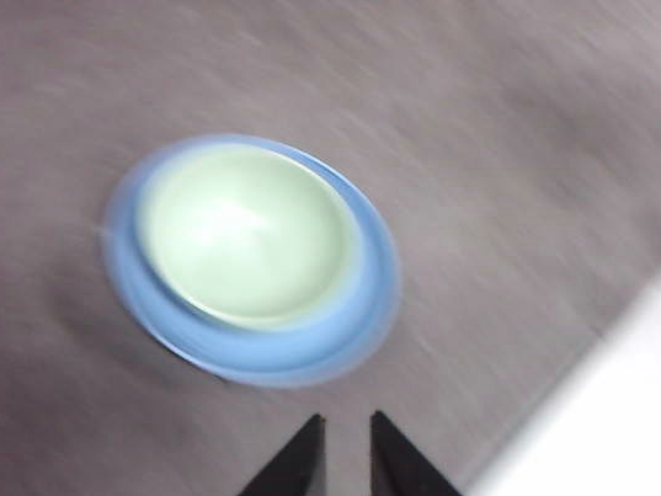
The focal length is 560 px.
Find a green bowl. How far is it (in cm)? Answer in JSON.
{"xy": [245, 233], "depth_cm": 42.1}
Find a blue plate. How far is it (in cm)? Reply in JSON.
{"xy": [319, 350], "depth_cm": 39.2}
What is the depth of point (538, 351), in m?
0.453
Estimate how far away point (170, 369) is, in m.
0.366
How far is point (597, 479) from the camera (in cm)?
41.3
